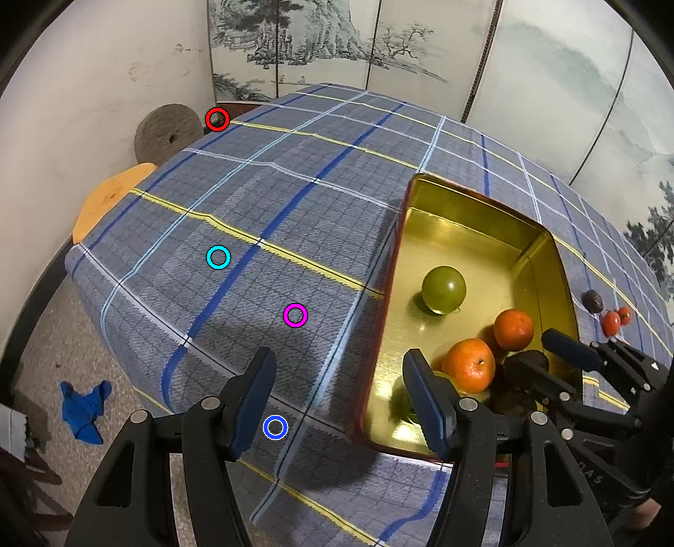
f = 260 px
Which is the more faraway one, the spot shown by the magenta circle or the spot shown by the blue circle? spot shown by the magenta circle
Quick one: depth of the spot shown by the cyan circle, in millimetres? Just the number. 212
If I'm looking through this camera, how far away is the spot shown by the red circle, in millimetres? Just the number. 1369
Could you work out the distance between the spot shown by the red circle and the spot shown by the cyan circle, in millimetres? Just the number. 1748
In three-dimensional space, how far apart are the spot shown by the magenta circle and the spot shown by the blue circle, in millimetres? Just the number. 82
